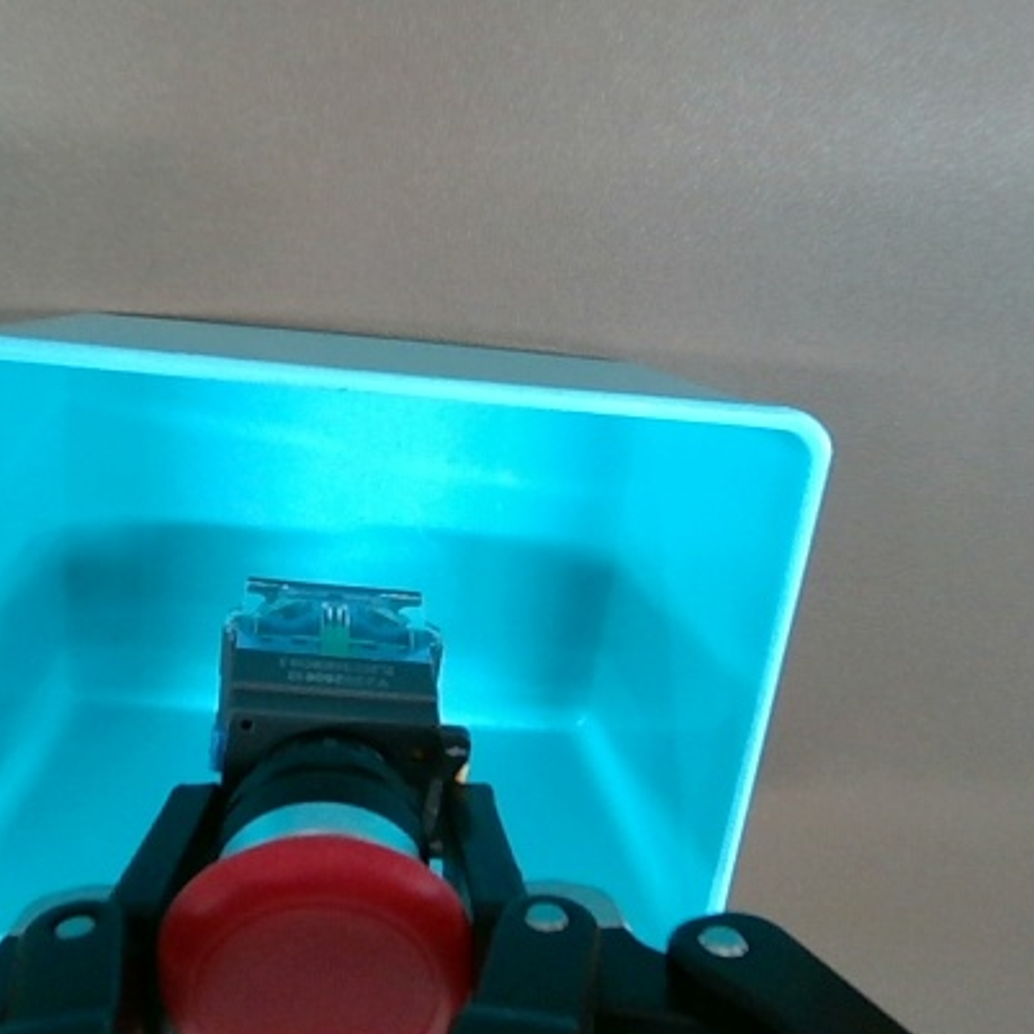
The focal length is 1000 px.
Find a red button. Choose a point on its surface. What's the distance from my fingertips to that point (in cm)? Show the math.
Where the fingertips would meet: pixel (333, 840), depth: about 16.4 cm
Red button: pixel (317, 952), depth: about 11.2 cm
Ahead = object depth - fingertip depth = 11.2 - 16.4 = -5.2 cm
Right of the fingertips: about 0.1 cm
Down from the fingertips: about -0.7 cm
Total distance = sqrt(ahead^2 + right^2 + down^2) = sqrt((-5.2)^2 + 0.1^2 + (-0.7)^2) = 5.2 cm
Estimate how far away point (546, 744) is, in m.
0.24
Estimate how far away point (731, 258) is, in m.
0.22
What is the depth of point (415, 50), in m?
0.20
